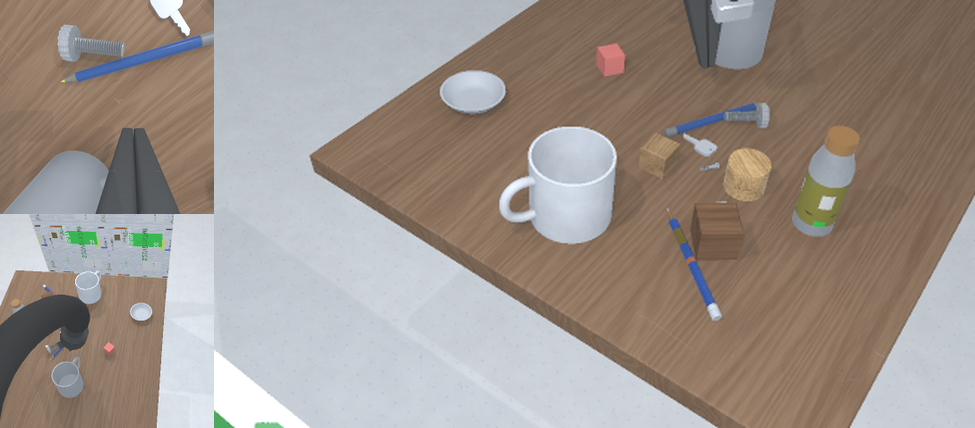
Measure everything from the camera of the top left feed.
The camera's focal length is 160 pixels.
Could you tell me how far to the left or right the bolt is from the fingers, in cm?
=> About 4.0 cm left.
Along the approach axis only, how far from the fingertips to the pen, in cm?
=> The pen is 4.8 cm ahead.
How far forward is the bolt, measured from the fingertips along where the gripper points, in cm?
=> Looks like 4.8 cm.
